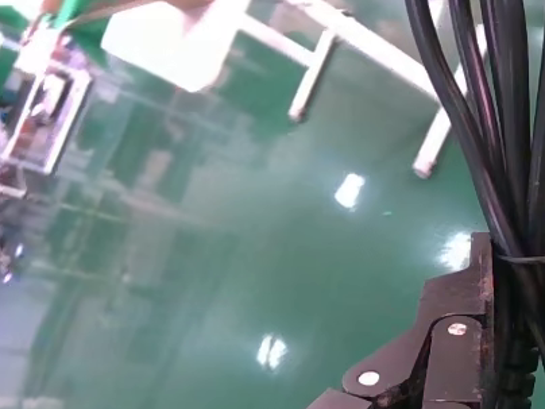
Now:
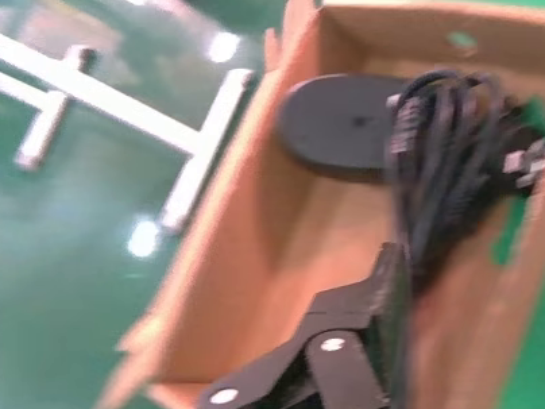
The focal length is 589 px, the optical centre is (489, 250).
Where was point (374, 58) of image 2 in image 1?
out of view
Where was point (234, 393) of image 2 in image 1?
on the gripper
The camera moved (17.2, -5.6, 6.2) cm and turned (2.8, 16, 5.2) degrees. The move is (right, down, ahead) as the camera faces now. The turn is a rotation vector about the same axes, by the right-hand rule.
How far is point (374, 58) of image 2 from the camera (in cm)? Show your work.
In image 1: out of view, so can't triangulate
Depth by eye ≈ 36.2 cm
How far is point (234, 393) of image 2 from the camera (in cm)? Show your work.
In image 1: it moves with the camera, so can't triangulate
Depth by eye ≈ 10.5 cm
